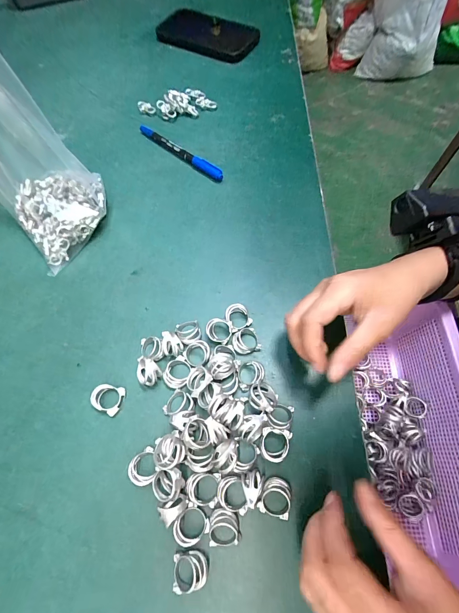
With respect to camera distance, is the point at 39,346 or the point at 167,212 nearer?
the point at 39,346

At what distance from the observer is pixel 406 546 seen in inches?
6.01

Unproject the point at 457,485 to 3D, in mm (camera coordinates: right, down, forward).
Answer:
(223, 175, 274)

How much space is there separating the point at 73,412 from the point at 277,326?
19.6cm

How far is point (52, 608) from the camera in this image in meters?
0.199

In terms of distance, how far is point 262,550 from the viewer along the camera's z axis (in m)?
0.204

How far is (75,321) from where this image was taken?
290 mm

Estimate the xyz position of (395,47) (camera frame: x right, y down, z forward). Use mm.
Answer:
(917, -1423, 1652)

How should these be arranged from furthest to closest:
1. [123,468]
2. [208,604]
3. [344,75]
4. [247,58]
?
[344,75] > [247,58] > [123,468] > [208,604]

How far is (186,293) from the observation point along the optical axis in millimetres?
300

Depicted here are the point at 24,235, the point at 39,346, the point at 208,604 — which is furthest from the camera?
the point at 24,235

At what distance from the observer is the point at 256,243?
323 mm

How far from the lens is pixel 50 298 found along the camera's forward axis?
0.303 meters

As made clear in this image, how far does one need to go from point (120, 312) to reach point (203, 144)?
0.245m

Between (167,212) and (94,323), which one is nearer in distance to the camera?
(94,323)

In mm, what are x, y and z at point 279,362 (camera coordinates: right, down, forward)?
(45, 51, 265)

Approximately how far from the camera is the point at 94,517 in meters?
0.222

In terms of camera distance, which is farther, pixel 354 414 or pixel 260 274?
pixel 260 274

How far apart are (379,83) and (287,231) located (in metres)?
2.001

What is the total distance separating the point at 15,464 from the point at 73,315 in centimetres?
13.3

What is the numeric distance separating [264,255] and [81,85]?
1.325 feet

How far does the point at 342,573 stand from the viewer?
143 mm

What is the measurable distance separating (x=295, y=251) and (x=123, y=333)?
7.67 inches
